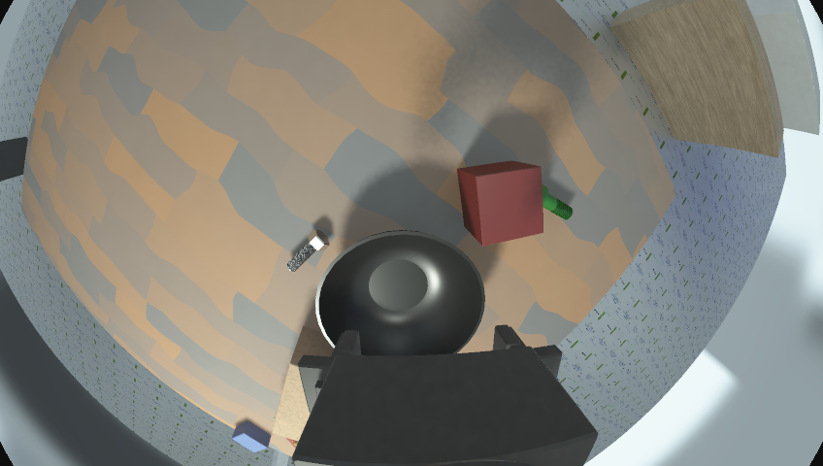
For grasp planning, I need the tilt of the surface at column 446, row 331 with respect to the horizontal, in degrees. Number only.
60
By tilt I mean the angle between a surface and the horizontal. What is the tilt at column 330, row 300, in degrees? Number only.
63
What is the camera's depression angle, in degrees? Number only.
71
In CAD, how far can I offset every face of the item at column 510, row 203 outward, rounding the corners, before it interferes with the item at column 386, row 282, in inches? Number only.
0.6
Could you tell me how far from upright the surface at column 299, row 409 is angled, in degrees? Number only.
90
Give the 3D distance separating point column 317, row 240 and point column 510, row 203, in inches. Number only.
6.8
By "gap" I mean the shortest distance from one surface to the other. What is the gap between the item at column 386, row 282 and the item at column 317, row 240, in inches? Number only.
0.9
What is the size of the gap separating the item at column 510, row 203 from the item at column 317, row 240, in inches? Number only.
5.2
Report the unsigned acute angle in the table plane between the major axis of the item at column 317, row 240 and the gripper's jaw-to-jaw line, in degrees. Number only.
40
